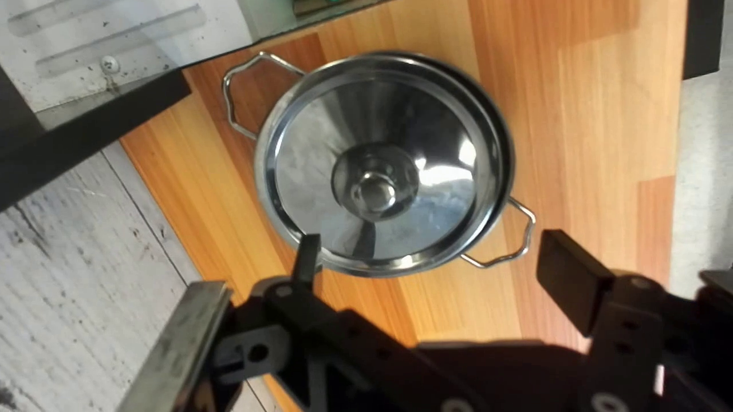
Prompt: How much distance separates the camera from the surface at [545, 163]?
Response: 18.9 cm from the camera.

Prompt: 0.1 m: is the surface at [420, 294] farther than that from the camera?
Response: yes

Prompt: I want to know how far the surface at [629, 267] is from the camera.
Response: Somewhere near 21.1 cm.

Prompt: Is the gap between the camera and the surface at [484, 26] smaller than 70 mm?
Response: no

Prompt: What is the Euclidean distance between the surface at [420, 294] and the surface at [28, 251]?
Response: Looks like 17.6 cm.

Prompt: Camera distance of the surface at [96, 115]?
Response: Somewhere near 13.9 cm.

